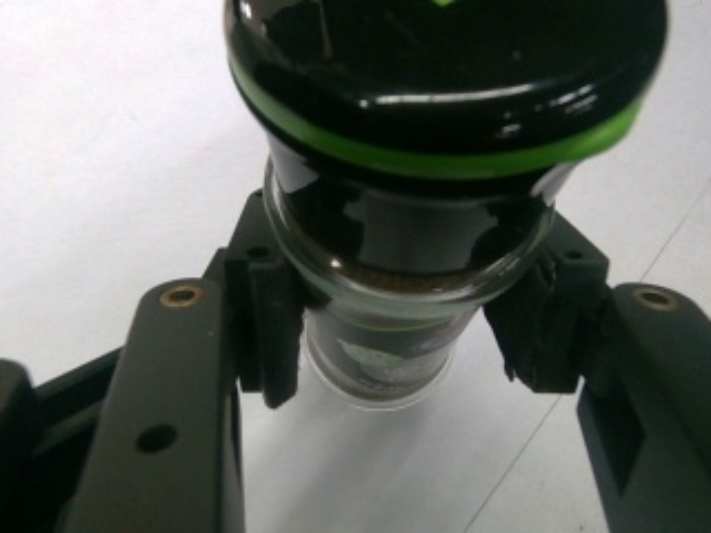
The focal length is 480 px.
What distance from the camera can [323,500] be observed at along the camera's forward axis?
138mm

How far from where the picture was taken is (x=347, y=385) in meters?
0.105

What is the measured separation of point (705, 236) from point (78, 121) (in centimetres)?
25.4

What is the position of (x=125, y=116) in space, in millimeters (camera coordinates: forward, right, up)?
(198, -95, 62)

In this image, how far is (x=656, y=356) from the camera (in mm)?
51

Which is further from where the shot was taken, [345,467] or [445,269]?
[345,467]

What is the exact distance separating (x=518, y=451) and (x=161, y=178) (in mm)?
159

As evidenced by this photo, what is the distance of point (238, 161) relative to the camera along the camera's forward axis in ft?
0.626

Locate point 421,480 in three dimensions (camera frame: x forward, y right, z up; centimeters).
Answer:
(14.1, 1.9, -6.3)

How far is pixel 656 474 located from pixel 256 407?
12.0 cm

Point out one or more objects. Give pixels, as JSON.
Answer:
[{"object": "small glass jar", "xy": [412, 234]}]

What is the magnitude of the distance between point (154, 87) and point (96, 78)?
2.6cm

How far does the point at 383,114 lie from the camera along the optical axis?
3.6 centimetres

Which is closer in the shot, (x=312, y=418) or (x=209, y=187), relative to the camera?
(x=312, y=418)

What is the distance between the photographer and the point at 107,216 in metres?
0.176

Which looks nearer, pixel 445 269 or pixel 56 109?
pixel 445 269

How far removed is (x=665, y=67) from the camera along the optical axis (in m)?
0.228

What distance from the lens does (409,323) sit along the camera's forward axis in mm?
65
